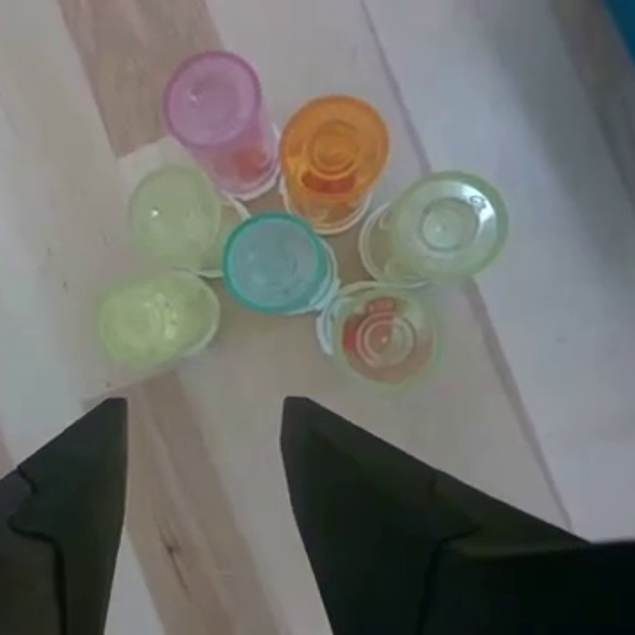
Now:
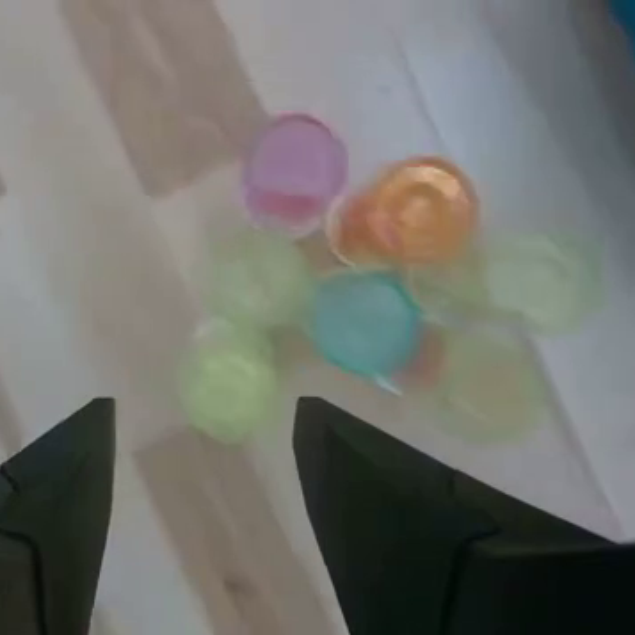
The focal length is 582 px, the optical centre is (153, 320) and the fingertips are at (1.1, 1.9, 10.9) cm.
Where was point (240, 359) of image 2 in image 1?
[163, 296]
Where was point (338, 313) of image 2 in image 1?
[249, 253]
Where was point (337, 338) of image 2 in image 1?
[243, 275]
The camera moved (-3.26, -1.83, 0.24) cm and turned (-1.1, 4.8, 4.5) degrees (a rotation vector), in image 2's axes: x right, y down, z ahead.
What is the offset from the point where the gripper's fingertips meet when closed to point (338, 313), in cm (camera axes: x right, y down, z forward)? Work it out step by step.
Same point in image 1: (249, 253)
Lens distortion: small
With the camera's turn undone = (249, 253) rotated by (1.1, -4.8, -4.5) degrees = (194, 237)
Disparity in x = 194 - 338 = -144 px
Pixels from centre = 194 - 153 = 41 px
Depth = (focal length × move right - pixels from centre × move ahead) / disparity = (582 × (-3.26) - 41 × 0.24) / (-144) = (-1897.32 - 9.84) / (-144) = -1907.16 / (-144) = 13.2 cm
Right of the camera = (x - centre x) × depth / focal length = (338 - 153) × 13.2 / 582 = 4.2 cm
Down from the camera = (y - centre y) × depth / focal length = (313 - 320) × 13.2 / 582 = -0.2 cm
Offset = (right, down, depth) - fingertips = (4.2, -0.2, 13.2) - (1.1, 1.9, 10.9) = (3.1, -2.1, 2.3) cm
Would the fingertips close on that exact spot? no
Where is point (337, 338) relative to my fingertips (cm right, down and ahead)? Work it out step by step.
Same point in image 1: (243, 275)
Lens distortion: small
With the camera's turn undone = (243, 275) rotated by (1.1, -4.8, -4.5) degrees = (190, 259)
Disparity in x = 190 - 337 = -147 px
Pixels from centre = 190 - 153 = 37 px
Depth = (focal length × move right - pixels from centre × move ahead) / disparity = (582 × (-3.26) - 37 × 0.24) / (-147) = (-1897.32 - 8.88) / (-147) = -1906.2 / (-147) = 13.0 cm
Right of the camera = (x - centre x) × depth / focal length = (337 - 153) × 13.0 / 582 = 4.1 cm
Down from the camera = (y - centre y) × depth / focal length = (338 - 320) × 13.0 / 582 = 0.4 cm
Offset = (right, down, depth) - fingertips = (4.1, 0.4, 13.0) - (1.1, 1.9, 10.9) = (3.0, -1.5, 2.1) cm
Would the fingertips close on that exact spot? no
